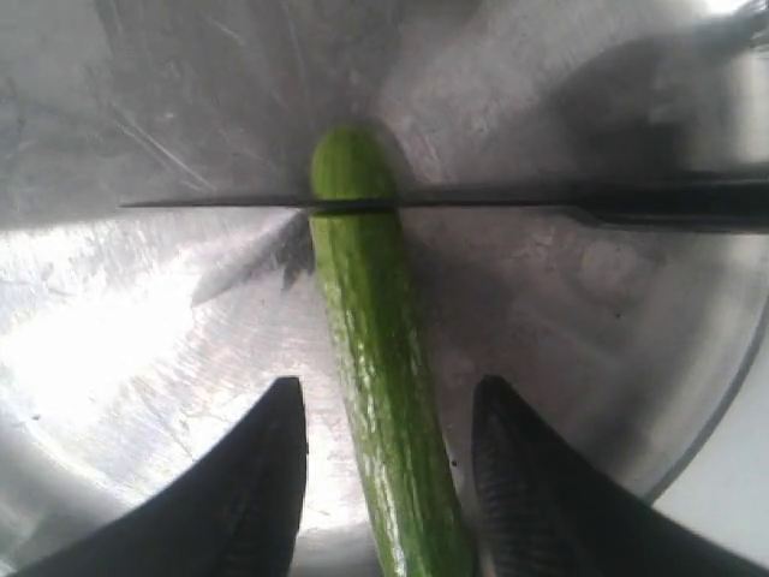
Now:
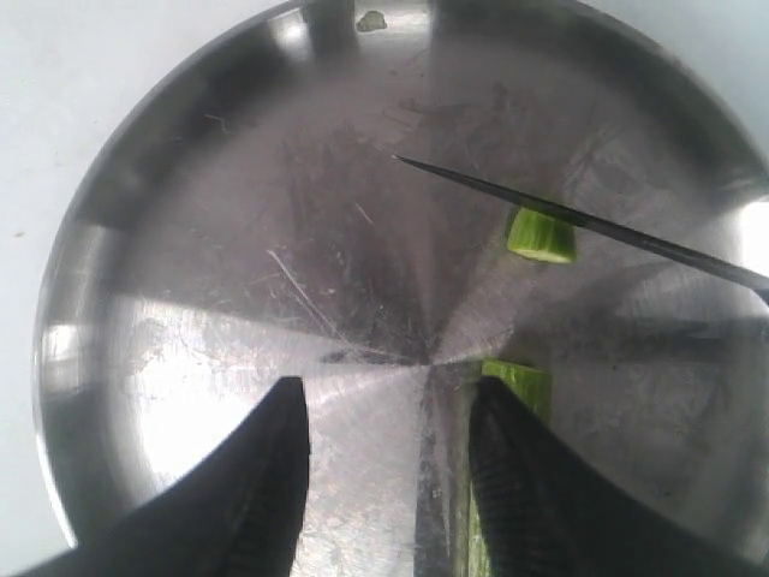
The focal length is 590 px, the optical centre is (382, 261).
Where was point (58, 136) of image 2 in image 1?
out of view
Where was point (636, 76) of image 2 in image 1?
out of view
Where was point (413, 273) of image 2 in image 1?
[277, 80]
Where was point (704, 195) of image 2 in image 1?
out of view
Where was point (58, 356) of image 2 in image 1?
out of view
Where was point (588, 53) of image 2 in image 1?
out of view
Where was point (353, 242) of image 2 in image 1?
[190, 46]
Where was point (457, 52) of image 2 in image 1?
out of view
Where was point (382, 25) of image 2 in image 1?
out of view
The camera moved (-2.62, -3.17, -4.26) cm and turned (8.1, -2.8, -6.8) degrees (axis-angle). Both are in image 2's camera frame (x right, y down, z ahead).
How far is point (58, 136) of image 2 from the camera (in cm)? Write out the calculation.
Same point in image 1: out of view, so can't triangulate
Depth by eye ≈ 21.7 cm
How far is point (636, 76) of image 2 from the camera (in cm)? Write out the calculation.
Same point in image 1: out of view, so can't triangulate
Depth by eye ≈ 20.7 cm
